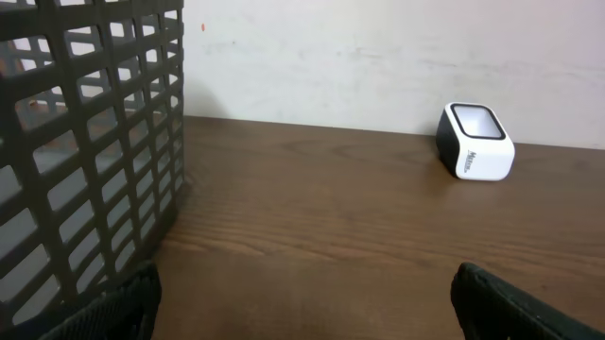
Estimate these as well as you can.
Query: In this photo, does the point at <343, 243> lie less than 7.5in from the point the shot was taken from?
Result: Nope
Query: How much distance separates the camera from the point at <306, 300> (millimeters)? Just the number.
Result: 282
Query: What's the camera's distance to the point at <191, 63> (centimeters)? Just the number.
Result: 56.7
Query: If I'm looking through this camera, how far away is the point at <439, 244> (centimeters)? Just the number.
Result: 35.5
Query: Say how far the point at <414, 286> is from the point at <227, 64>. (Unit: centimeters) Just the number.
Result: 47.7
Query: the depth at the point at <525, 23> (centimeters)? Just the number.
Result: 50.8
